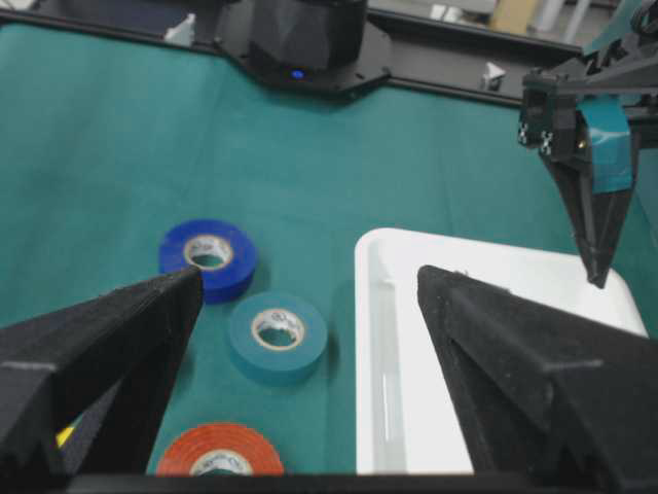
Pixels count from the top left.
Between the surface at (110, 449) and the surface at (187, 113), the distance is 564mm.
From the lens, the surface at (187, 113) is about 646mm away.
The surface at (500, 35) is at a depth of 866mm.
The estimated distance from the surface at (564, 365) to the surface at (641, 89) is 284mm.
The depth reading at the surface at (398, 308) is 514mm.
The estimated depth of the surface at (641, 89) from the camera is 325mm.
